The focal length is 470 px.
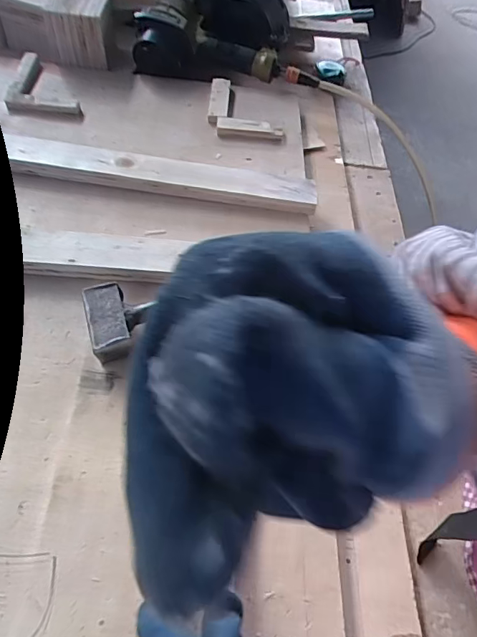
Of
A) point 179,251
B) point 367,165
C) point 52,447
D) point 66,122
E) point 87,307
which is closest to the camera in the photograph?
point 52,447

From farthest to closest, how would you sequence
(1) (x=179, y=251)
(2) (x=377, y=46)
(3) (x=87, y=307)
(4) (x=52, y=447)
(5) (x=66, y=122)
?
1. (2) (x=377, y=46)
2. (5) (x=66, y=122)
3. (1) (x=179, y=251)
4. (3) (x=87, y=307)
5. (4) (x=52, y=447)

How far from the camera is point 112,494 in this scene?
426mm

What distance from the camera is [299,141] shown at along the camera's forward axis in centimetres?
76.5

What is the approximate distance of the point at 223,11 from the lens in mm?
826

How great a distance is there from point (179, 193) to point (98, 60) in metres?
0.384

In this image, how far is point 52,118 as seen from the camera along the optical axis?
0.717 meters

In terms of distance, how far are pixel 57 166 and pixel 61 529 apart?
17.94 inches

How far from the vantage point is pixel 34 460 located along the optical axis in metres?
0.438

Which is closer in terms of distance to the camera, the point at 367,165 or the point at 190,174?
the point at 190,174

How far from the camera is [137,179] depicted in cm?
63.9

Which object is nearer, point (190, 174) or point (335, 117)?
point (190, 174)

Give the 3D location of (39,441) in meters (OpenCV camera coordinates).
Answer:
(-0.188, 0.115, 0.449)

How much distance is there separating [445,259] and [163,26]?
80.5 centimetres

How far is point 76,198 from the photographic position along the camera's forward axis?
0.636m

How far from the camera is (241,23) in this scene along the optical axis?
848 mm

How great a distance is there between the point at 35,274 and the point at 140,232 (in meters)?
0.143

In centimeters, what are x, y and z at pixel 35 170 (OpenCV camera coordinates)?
(-27.4, -20.1, 64.0)

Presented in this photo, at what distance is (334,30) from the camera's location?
3.132ft

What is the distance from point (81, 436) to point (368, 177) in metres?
0.612

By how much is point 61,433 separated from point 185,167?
1.276 feet

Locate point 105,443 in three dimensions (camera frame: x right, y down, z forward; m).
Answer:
(-0.126, 0.119, 0.452)
